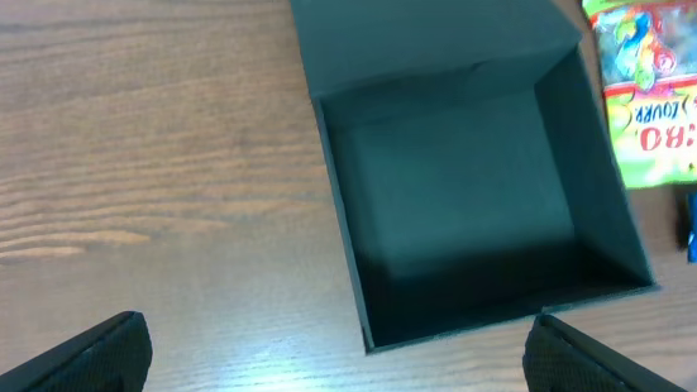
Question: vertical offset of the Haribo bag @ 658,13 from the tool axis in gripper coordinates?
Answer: up by 54 mm

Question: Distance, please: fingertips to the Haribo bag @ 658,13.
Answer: 431 mm

